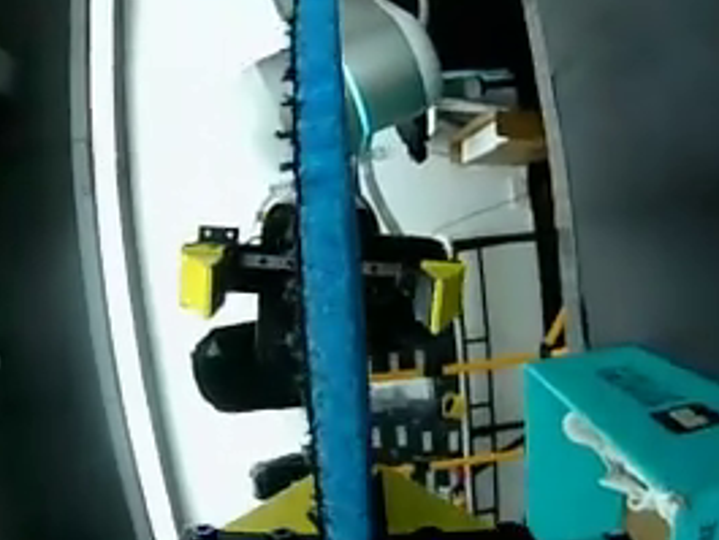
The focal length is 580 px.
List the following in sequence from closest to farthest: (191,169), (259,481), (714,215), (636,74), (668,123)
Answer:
1. (714,215)
2. (668,123)
3. (636,74)
4. (259,481)
5. (191,169)

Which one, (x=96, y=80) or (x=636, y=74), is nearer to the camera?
(x=636, y=74)

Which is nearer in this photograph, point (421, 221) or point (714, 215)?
point (714, 215)

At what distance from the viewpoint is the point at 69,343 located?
9.955ft

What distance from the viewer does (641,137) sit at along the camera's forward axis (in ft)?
1.956

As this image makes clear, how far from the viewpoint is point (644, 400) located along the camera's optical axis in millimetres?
486

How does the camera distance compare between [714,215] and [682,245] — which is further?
[682,245]

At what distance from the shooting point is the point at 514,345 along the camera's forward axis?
3265mm

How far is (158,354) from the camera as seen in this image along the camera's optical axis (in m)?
3.354

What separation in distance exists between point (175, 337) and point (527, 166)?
231.2 cm

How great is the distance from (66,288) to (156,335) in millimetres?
627

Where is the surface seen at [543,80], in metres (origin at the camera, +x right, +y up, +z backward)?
(0.317, 0.324, -0.909)

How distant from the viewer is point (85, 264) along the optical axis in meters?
2.907

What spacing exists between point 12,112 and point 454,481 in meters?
3.293

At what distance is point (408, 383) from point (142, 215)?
185.5cm

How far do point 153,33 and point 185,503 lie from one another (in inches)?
118.82

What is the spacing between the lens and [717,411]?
0.418 metres

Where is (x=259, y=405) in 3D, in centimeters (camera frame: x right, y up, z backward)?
(-39.5, -53.6, -219.7)

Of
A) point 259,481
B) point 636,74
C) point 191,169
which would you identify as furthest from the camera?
point 191,169

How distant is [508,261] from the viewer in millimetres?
3239

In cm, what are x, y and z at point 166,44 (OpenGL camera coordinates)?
(-118.1, 137.1, -317.6)

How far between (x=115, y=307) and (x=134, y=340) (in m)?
0.236

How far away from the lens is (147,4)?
3.155 metres
